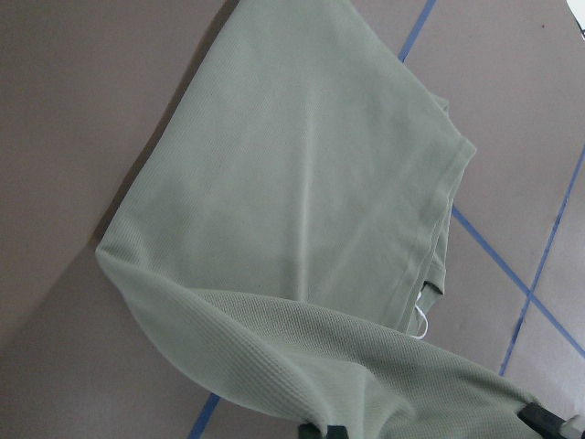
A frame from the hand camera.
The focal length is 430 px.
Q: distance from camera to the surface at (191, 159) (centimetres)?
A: 33.8 cm
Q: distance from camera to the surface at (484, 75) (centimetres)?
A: 54.0 cm
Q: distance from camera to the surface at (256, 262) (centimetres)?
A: 37.3 cm
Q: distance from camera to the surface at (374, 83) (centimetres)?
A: 43.7 cm
